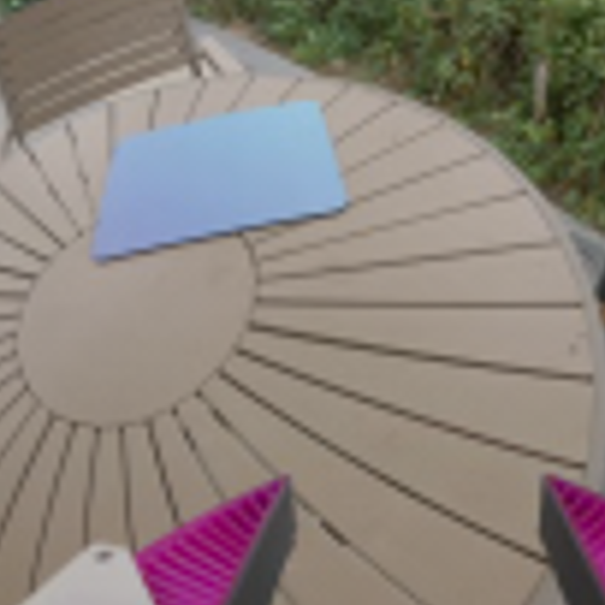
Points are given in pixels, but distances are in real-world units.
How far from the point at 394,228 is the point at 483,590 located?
31.7cm

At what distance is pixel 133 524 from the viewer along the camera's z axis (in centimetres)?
32.6

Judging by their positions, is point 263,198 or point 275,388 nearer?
point 275,388

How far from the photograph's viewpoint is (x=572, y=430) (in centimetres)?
32.1

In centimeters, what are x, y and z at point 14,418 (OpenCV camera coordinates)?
(-25.5, 9.7, 38.6)

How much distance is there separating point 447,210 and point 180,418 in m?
0.303

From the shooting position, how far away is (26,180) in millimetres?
600

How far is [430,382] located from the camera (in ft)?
1.196

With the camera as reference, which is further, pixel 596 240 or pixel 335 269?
pixel 596 240

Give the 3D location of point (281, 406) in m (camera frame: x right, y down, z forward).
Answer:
(-0.017, 0.074, 0.369)

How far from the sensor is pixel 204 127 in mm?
603

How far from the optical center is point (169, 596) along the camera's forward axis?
96 mm

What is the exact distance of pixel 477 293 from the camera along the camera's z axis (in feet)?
1.339

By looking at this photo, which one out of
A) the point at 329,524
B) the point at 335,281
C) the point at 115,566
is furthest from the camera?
the point at 335,281

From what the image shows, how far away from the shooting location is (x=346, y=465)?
1.100 feet

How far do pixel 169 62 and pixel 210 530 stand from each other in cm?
118.4

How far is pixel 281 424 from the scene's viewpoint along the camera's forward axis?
0.360 meters

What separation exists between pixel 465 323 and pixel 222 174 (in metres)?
0.301

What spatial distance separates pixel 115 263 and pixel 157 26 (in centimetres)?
82.9

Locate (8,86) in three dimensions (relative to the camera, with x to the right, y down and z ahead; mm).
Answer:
(-707, -469, 961)

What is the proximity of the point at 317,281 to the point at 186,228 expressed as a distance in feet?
0.484

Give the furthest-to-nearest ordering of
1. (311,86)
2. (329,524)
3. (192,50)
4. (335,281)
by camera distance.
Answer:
(192,50) > (311,86) > (335,281) > (329,524)

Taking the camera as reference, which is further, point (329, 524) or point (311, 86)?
point (311, 86)
